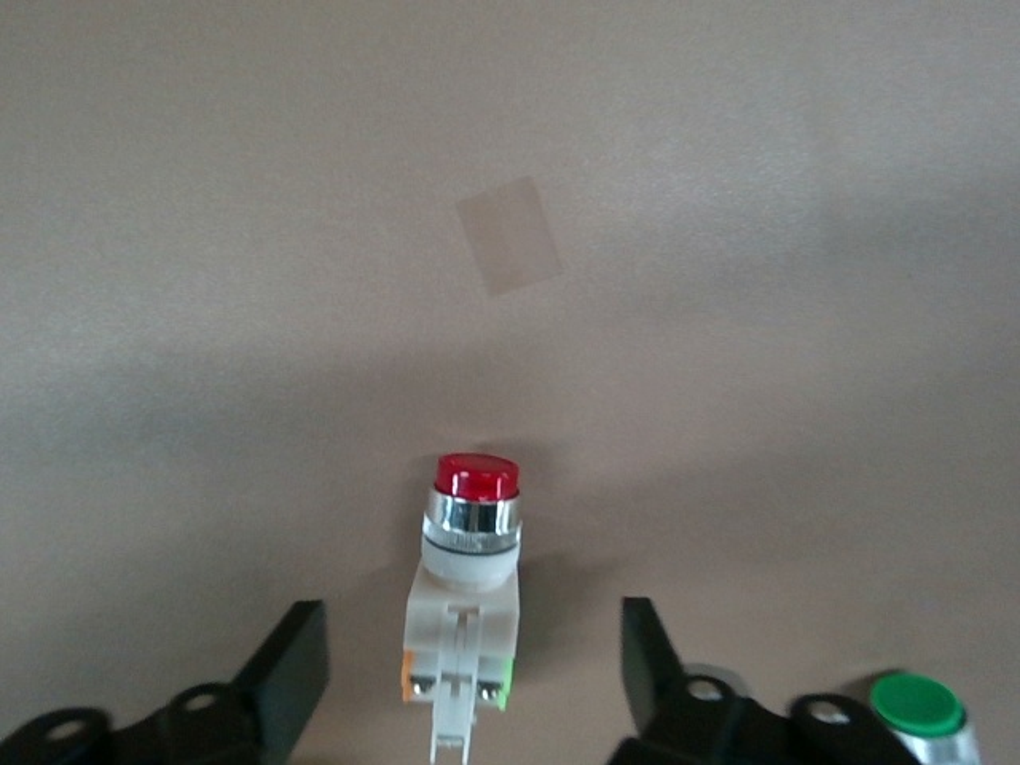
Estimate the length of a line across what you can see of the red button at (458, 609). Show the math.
Physical size ≈ 3.0 cm
Opposite edges: (407, 606), (518, 613)
Size in the image = √((518 − 407)² + (613 − 606)²) = 111 px
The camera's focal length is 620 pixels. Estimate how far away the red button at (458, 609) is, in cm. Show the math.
Depth = focal length × physical size / size in the image = 620 × 3.0 / 111 = 16.8 cm
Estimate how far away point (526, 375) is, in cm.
18.7
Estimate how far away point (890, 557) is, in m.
0.20
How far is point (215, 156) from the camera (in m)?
0.17
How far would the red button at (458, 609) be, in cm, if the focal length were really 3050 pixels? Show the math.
Depth = focal length × physical size / size in the image = 3050 × 3.0 / 111 = 82.4 cm
